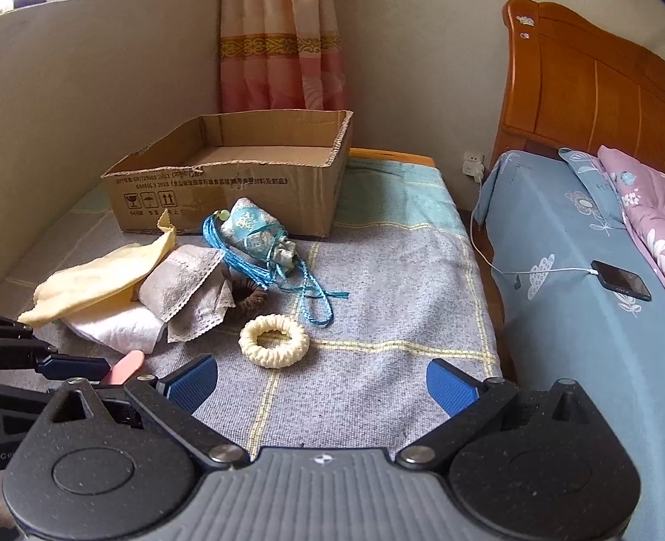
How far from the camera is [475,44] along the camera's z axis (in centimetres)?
91.7

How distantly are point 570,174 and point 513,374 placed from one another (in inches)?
27.44

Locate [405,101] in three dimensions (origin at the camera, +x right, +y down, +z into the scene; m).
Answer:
(0.285, -0.651, 1.112)

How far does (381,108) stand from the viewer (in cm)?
114.4

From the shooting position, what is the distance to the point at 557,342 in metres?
0.522

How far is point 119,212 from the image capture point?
30.8 centimetres

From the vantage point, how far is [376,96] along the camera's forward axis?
1.116 meters

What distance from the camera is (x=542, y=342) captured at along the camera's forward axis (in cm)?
58.1

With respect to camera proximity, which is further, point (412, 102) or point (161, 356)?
point (412, 102)

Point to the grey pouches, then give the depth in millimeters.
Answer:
[183,281], 211 millimeters

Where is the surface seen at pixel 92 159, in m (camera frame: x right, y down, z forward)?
(-0.412, -0.198, 0.426)

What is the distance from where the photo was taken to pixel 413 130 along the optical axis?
3.880 feet

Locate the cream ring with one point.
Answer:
(274, 340)

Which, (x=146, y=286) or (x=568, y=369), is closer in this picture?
(x=146, y=286)

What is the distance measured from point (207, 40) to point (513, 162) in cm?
98.0

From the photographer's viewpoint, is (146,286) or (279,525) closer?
(279,525)

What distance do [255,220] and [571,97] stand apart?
120.9cm

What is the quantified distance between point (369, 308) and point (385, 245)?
79 mm

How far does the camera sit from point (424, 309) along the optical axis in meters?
0.238
